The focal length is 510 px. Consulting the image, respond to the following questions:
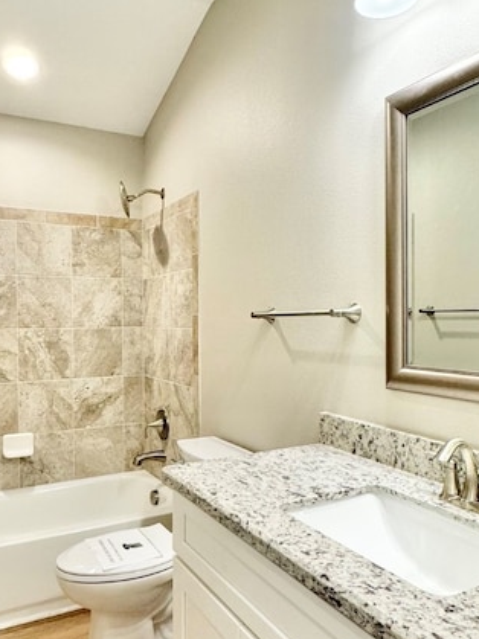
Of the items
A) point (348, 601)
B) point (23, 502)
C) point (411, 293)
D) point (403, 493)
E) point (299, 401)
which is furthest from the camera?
point (23, 502)

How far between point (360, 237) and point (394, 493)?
0.72m

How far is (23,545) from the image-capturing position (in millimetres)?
2145

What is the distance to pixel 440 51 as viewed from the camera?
4.12 ft

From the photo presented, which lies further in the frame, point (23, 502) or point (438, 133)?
point (23, 502)

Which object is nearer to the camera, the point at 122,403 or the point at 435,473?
the point at 435,473

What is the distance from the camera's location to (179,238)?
2.64 meters

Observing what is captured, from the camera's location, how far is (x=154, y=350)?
2965 millimetres

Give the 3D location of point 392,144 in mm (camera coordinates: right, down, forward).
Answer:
(403, -458, 1359)

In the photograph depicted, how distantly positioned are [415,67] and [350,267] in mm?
539

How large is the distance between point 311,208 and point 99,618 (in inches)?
63.0

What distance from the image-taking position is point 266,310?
1.93 meters

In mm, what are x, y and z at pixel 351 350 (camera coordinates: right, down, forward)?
(332, 94, 1512)

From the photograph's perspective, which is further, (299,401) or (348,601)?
(299,401)

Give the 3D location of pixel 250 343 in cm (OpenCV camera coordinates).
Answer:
(5, 10, 203)

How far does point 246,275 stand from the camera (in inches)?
80.9

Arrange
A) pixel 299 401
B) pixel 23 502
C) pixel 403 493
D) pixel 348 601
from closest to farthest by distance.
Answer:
pixel 348 601 < pixel 403 493 < pixel 299 401 < pixel 23 502

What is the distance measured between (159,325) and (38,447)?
37.9 inches

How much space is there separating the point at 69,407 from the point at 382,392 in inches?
81.3

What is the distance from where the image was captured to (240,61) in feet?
6.87

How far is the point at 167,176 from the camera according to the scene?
2.78 metres

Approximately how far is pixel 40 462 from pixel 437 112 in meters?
2.59

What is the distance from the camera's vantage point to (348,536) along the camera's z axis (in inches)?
43.5
